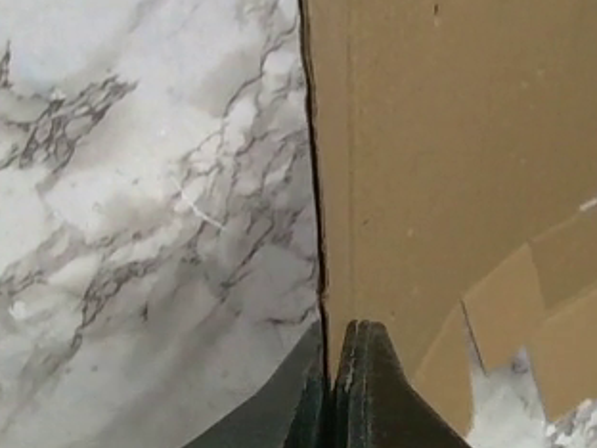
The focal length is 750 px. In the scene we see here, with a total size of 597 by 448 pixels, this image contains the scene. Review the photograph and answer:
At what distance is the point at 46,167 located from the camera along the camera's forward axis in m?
0.350

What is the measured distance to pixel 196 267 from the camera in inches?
14.33

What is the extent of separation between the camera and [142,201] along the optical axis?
0.363 meters

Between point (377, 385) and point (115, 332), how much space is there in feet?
0.829

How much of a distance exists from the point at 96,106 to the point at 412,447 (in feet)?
1.035

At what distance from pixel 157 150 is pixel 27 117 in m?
0.059

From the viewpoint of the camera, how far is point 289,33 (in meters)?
0.428

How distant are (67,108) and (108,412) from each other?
141 mm

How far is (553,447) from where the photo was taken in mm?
418

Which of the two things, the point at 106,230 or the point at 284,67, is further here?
the point at 284,67

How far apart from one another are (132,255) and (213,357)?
0.195 feet

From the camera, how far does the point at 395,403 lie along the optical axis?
0.098 m

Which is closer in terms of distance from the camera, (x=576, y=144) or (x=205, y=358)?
(x=576, y=144)

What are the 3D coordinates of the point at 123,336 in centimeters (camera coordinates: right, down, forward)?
(-7.7, 5.0, 34.0)

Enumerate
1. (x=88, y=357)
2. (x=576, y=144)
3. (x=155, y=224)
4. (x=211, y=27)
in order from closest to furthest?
(x=576, y=144), (x=88, y=357), (x=155, y=224), (x=211, y=27)

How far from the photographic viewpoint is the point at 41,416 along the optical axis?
1.041ft

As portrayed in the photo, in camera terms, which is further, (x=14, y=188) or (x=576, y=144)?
(x=14, y=188)

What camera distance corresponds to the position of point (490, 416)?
407 millimetres

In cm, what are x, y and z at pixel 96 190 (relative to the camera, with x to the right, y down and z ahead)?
(-9.2, -1.5, 35.6)

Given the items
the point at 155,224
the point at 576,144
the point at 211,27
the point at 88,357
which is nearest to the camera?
the point at 576,144

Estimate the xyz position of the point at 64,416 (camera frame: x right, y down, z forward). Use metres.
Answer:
(-0.097, 0.080, 0.320)

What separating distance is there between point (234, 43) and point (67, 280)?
6.16 inches

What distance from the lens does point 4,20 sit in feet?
1.191
